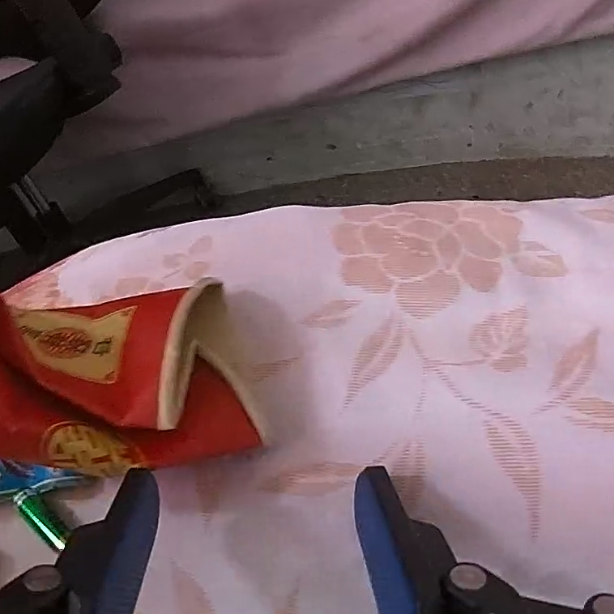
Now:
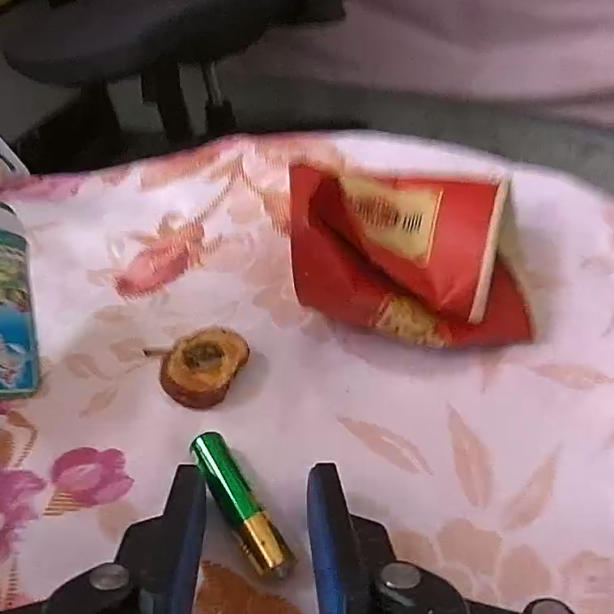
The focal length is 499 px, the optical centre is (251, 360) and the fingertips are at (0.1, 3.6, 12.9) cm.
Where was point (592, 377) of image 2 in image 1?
[334, 474]
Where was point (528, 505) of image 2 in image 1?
out of view
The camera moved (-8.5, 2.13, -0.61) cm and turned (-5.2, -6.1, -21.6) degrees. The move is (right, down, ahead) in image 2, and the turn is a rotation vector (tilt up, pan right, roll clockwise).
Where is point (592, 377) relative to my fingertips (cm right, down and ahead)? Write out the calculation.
Match in image 1: (334, 474)
Lens distortion: too large to triangulate
Depth by eye ≈ 13.3 cm
Right of the camera ≈ 11.0 cm
Down from the camera ≈ 0.6 cm
Offset = (right, down, depth) - fingertips = (11.0, 0.6, 13.3) - (0.1, 3.6, 12.9) = (10.9, -3.0, 0.4) cm
Between the fingers? no
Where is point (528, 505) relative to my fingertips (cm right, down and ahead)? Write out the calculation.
Match in image 1: out of view, so can't triangulate
Depth by eye ≈ 11.5 cm
Right of the camera ≈ 7.4 cm
Down from the camera ≈ 3.9 cm
Offset = (right, down, depth) - fingertips = (7.4, 3.9, 11.5) - (0.1, 3.6, 12.9) = (7.3, 0.3, -1.4) cm
Between the fingers? no
